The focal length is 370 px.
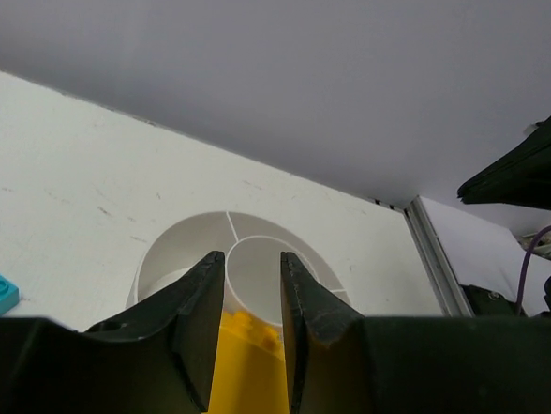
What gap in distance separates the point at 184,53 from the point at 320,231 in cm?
28.3

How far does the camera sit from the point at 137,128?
44.8cm

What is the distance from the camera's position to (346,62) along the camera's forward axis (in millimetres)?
485

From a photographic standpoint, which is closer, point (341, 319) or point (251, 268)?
point (341, 319)

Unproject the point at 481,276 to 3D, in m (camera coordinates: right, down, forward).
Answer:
(0.307, 0.104, 0.552)

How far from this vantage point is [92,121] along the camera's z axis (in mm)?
420

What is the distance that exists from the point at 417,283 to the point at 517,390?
48.2 cm

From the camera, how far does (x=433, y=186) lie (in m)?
0.633

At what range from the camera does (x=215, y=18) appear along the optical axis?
0.442 meters

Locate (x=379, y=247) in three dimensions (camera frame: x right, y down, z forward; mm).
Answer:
(138, 54, 495)

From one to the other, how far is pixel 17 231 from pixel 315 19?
390 mm

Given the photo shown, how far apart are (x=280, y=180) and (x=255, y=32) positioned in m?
0.188

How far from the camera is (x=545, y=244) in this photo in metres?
0.705

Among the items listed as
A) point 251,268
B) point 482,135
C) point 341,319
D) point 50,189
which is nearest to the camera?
point 341,319

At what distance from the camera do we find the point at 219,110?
0.518 meters

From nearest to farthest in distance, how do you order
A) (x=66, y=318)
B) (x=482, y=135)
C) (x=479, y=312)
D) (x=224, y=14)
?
(x=66, y=318)
(x=224, y=14)
(x=479, y=312)
(x=482, y=135)

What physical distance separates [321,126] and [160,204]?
274mm

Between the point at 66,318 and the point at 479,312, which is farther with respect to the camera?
the point at 479,312

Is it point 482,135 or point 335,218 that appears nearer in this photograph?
point 335,218

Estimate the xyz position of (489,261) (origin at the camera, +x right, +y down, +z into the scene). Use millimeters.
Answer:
(346, 88, 598)

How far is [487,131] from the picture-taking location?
0.566 meters

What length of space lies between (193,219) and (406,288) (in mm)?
314

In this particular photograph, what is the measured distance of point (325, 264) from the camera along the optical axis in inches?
10.94
